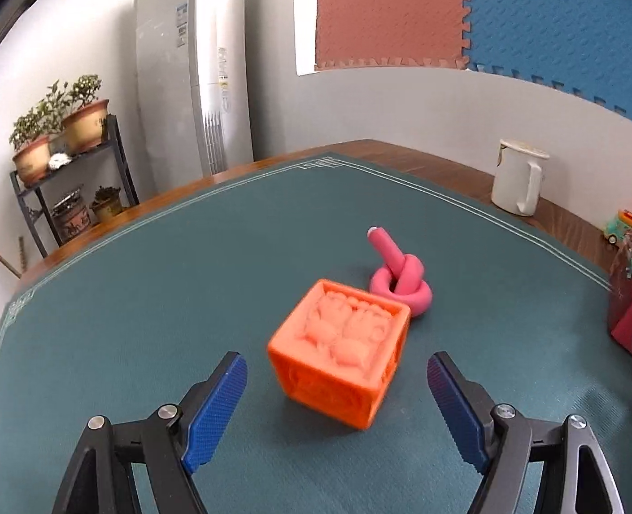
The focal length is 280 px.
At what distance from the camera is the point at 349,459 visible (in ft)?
0.381

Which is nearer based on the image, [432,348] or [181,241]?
[432,348]

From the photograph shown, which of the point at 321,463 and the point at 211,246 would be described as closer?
the point at 321,463

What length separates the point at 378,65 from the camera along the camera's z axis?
64.1 cm

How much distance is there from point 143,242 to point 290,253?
0.755 feet

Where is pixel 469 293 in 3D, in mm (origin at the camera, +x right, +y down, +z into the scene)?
(131, 30, 209)

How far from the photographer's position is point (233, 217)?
0.362m

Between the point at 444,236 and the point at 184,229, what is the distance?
1.093ft

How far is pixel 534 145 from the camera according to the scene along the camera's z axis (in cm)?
38.3

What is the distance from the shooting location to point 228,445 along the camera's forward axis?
0.126 meters

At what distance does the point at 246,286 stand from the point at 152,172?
1.319 meters

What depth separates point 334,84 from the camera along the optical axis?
792 millimetres

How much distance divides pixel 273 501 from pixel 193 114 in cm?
121.2

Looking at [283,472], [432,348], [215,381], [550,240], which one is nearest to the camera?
[215,381]

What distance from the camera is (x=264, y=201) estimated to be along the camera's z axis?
397 mm

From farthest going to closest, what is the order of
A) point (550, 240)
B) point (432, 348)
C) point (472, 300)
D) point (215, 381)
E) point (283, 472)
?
point (550, 240) → point (472, 300) → point (432, 348) → point (283, 472) → point (215, 381)

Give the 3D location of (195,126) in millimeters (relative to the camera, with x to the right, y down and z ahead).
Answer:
(-503, -547, 978)

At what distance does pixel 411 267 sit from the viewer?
0.661 feet

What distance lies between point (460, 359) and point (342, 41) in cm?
94.8

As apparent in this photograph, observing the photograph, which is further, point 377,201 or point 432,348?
point 377,201

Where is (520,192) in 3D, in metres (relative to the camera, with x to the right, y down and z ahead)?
(0.292, -0.100, 0.312)

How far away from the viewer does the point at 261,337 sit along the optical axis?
19.3 cm

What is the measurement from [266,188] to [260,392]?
0.353 metres
